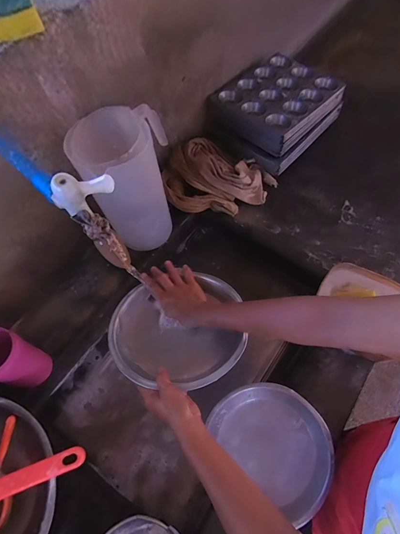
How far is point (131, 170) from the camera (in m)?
0.544
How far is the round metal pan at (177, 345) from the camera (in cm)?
51.1
